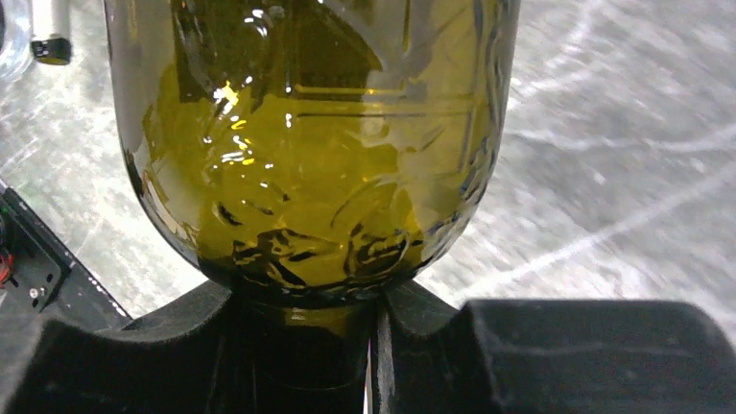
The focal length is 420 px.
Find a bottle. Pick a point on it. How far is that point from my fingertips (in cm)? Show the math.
Where the fingertips would meet: at (320, 248), depth ≈ 14.9 cm
Bottle: at (310, 80), depth ≈ 6.8 cm
Ahead = object depth - fingertip depth = 6.8 - 14.9 = -8.1 cm
Right of the fingertips ≈ 0.1 cm
Down from the fingertips ≈ -3.8 cm
Straight-line distance = sqrt(ahead^2 + right^2 + down^2) = sqrt((-8.1)^2 + 0.1^2 + (-3.8)^2) = 8.9 cm
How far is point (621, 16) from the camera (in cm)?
26.3
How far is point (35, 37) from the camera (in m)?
0.329
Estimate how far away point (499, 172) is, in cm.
29.0
